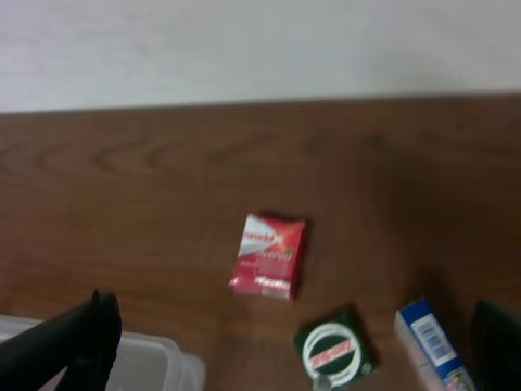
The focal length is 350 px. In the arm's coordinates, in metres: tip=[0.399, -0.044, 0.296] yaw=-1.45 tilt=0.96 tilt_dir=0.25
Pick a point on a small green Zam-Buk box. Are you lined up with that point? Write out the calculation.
Small green Zam-Buk box: pixel (337, 360)
Spot straight below the gripper: (346, 375)
Offset right in the picture ~ -0.008 m
Offset up in the picture ~ 0.013 m
Picture right, in the arm's axes = (cos(yaw), sin(yaw)) = (cos(-1.45), sin(-1.45)) = (0.121, -0.993)
Picture up, in the arm's axes = (-sin(yaw), cos(yaw)) = (0.993, 0.121)
Move = offset right * picture right + offset up * picture up = -0.008 * (0.121, -0.993) + 0.013 * (0.993, 0.121) = (0.012, 0.010) m
Goal = tip + move = (0.399, -0.044) + (0.012, 0.010) = (0.411, -0.034) m
Length of the move = sqrt(0.012**2 + 0.010**2) = 0.016 m
Lined up (within 0.02 m)? 0.016 < 0.02, so yes
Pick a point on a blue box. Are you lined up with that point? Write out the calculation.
Blue box: pixel (441, 368)
Spot straight below the gripper: (346, 375)
Offset right in the picture ~ 0.074 m
Offset up in the picture ~ 0.000 m
Picture right, in the arm's axes = (cos(yaw), sin(yaw)) = (cos(-1.45), sin(-1.45)) = (0.121, -0.993)
Picture up, in the arm's axes = (-sin(yaw), cos(yaw)) = (0.993, 0.121)
Move = offset right * picture right + offset up * picture up = 0.074 * (0.121, -0.993) + 0.000 * (0.993, 0.121) = (0.009, -0.073) m
Goal = tip + move = (0.399, -0.044) + (0.009, -0.073) = (0.408, -0.117) m
Length of the move = sqrt(0.009**2 + (-0.073)**2) = 0.074 m
Lined up (within 0.02 m)? 0.074 >= 0.02, so no
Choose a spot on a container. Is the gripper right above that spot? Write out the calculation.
Container: pixel (153, 368)
Spot straight below the gripper: (346, 375)
Offset right in the picture ~ -0.212 m
Offset up in the picture ~ 0.006 m
Picture right, in the arm's axes = (cos(yaw), sin(yaw)) = (cos(-1.45), sin(-1.45)) = (0.121, -0.993)
Picture up, in the arm's axes = (-sin(yaw), cos(yaw)) = (0.993, 0.121)
Move = offset right * picture right + offset up * picture up = -0.212 * (0.121, -0.993) + 0.006 * (0.993, 0.121) = (-0.020, 0.211) m
Goal = tip + move = (0.399, -0.044) + (-0.020, 0.211) = (0.379, 0.167) m
Length of the move = sqrt((-0.020)**2 + 0.211**2) = 0.212 m
Lined up (within 0.02 m)? 0.212 >= 0.02, so no
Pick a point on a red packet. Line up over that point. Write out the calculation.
Red packet: pixel (265, 276)
Spot straight below the gripper: (346, 375)
Offset right in the picture ~ -0.081 m
Offset up in the picture ~ 0.095 m
Picture right, in the arm's axes = (cos(yaw), sin(yaw)) = (cos(-1.45), sin(-1.45)) = (0.121, -0.993)
Picture up, in the arm's axes = (-sin(yaw), cos(yaw)) = (0.993, 0.121)
Move = offset right * picture right + offset up * picture up = -0.081 * (0.121, -0.993) + 0.095 * (0.993, 0.121) = (0.085, 0.092) m
Goal = tip + move = (0.399, -0.044) + (0.085, 0.092) = (0.484, 0.048) m
Length of the move = sqrt(0.085**2 + 0.092**2) = 0.125 m
Already lined up (within 0.02 m)? 0.125 >= 0.02, so no
